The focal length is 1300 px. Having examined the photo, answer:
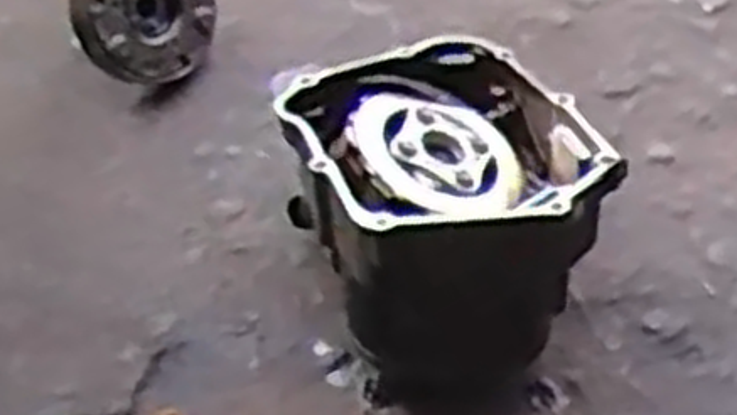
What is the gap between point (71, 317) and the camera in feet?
2.76

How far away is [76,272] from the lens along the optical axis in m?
0.85

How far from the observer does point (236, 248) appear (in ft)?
2.87

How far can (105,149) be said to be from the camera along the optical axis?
0.91m

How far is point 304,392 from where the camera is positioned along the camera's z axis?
80.6 cm

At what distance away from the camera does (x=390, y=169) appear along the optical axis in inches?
30.10

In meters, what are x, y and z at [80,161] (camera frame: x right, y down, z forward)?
(-0.196, -0.032, 0.898)

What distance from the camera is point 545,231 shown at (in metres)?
0.69

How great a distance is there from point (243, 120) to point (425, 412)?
279mm

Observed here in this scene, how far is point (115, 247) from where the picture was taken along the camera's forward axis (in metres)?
0.86

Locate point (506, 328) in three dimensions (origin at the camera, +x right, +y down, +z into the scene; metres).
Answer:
(0.079, 0.069, 0.739)

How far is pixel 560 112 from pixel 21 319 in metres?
0.37

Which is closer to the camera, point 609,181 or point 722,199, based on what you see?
point 609,181

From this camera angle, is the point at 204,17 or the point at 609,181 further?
the point at 204,17

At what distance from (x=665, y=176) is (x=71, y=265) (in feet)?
1.32

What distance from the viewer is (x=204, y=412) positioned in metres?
0.80

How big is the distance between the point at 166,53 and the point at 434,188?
0.27m

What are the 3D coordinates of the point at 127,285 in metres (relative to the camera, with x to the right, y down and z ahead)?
(-0.156, 0.051, 0.852)

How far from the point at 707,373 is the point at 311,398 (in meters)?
0.25

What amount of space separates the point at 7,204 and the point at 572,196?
0.39 metres
